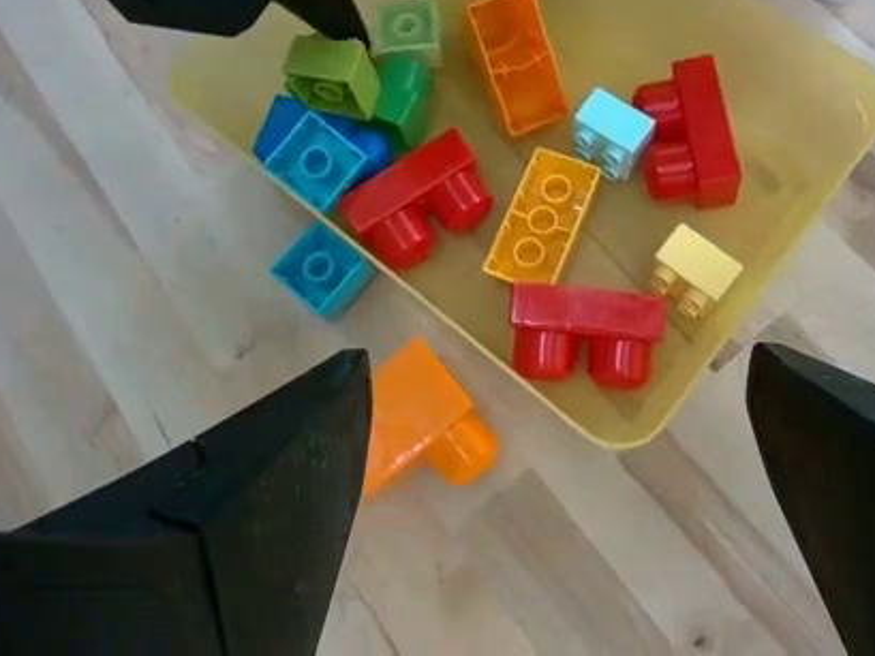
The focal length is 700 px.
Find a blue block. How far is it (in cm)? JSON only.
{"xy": [321, 272], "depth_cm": 31.9}
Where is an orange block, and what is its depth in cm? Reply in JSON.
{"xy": [424, 419], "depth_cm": 28.0}
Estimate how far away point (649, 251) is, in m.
0.325
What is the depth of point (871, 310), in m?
0.311
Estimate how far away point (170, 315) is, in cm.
33.5
